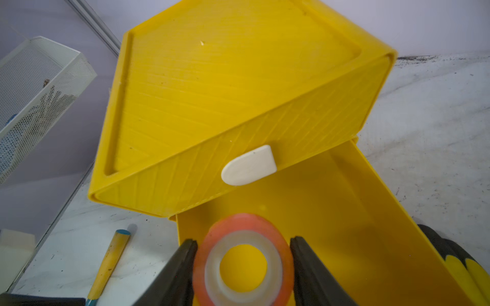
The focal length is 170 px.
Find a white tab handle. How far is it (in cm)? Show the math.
Location: (248, 166)
Opposite edges: (221, 179), (273, 157)
Apparent span = sqrt((273 - 221)^2 + (179 - 157)^2) = 56 px
Physical span ≈ 3.8 cm
Distance = focal length * physical span / apparent span = 170 * 3.8 / 56 = 11.5 cm
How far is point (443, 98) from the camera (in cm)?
28.5
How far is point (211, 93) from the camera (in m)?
0.11
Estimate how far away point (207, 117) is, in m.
0.10
